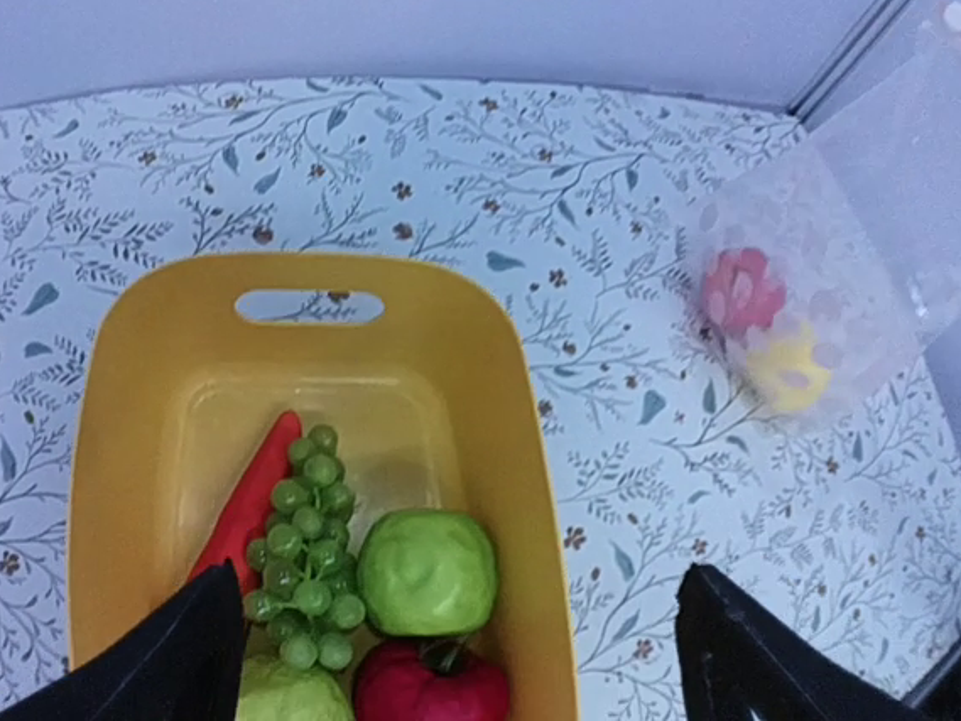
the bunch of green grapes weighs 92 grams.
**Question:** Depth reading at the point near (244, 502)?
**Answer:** ~28.9 centimeters

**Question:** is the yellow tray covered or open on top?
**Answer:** open on top

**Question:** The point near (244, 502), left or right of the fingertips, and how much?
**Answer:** 11.8 centimeters left

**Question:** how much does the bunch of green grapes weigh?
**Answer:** the bunch of green grapes weighs 92 grams.

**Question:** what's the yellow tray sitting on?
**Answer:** it's sitting on a pale surface with a leafy floral pattern.

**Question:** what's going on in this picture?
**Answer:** a gripper is over a yellow tray holding green grapes and other fruit- or veg-like items, on a leafy patterned surface with some clear plastic off to the right.

